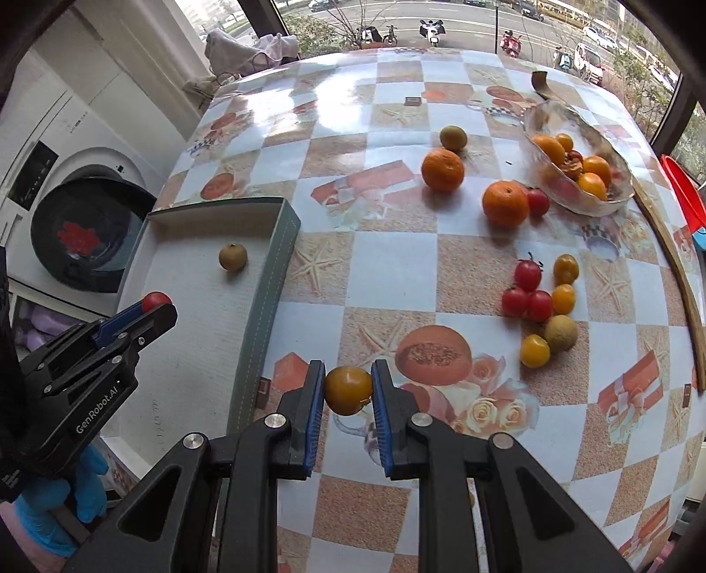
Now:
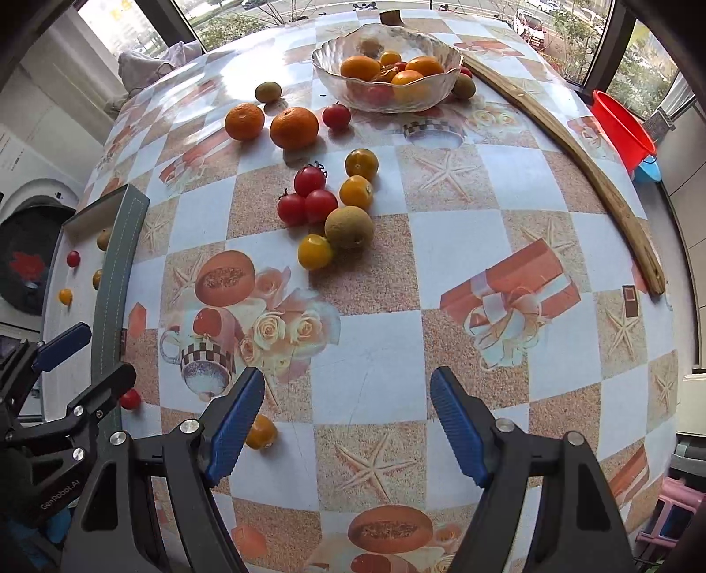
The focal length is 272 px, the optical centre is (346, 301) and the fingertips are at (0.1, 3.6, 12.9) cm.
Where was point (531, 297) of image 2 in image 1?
[641, 395]
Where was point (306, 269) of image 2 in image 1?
[524, 364]
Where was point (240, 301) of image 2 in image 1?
[454, 383]
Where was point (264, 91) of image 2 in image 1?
[450, 136]
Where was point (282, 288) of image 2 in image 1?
[496, 377]
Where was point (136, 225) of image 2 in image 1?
[288, 252]
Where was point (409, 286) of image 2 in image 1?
[583, 385]
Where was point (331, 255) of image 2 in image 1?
[548, 358]
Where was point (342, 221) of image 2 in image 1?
[567, 332]
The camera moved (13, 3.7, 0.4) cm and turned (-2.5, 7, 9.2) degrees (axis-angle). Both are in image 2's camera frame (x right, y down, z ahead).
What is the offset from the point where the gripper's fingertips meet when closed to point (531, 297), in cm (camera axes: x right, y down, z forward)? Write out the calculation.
Same point in image 1: (641, 395)
Lens distortion: too large to triangulate
Depth ≈ 14.1 cm
Right of the camera ≈ 11.6 cm
Down from the camera ≈ -0.2 cm
Offset = (right, down, depth) − fingertips = (11.6, -0.2, 14.1) − (0.1, 3.6, 12.9) = (11.5, -3.8, 1.2) cm
Between the fingers? no
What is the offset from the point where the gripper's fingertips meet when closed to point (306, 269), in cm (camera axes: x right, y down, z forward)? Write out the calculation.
Same point in image 1: (524, 364)
Lens distortion: too large to triangulate
Depth ≈ 16.0 cm
Right of the camera = (x − centre x) × depth ÷ focal length = (306 − 346) × 16.0 ÷ 272 = -2.4 cm
Down from the camera = (y − centre y) × depth ÷ focal length = (269 − 301) × 16.0 ÷ 272 = -1.9 cm
Offset = (right, down, depth) − fingertips = (-2.4, -1.9, 16.0) − (0.1, 3.6, 12.9) = (-2.5, -5.5, 3.1) cm
Between the fingers? no
